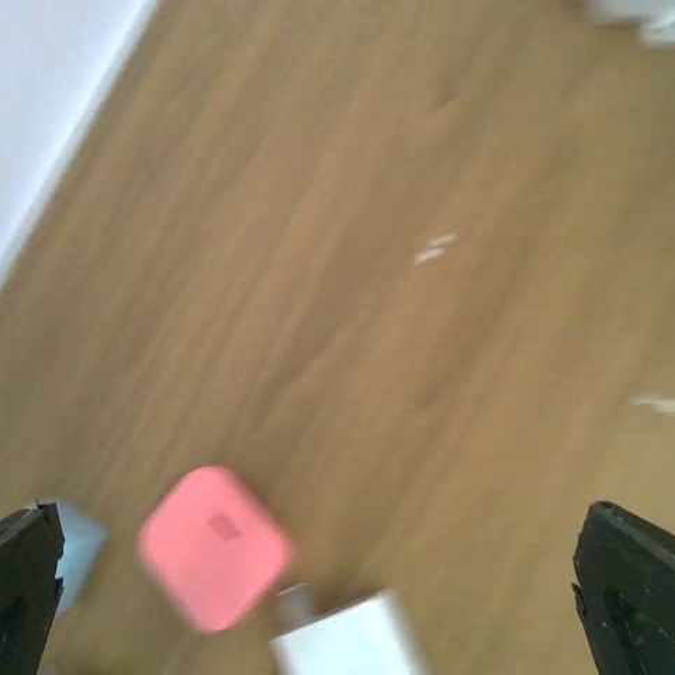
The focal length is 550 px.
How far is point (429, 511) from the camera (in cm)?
24.6
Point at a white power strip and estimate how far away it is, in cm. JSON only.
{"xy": [364, 639], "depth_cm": 21.7}
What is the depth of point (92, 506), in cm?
30.7
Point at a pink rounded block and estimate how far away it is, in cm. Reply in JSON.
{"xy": [211, 547], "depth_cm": 26.0}
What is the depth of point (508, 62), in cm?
28.4
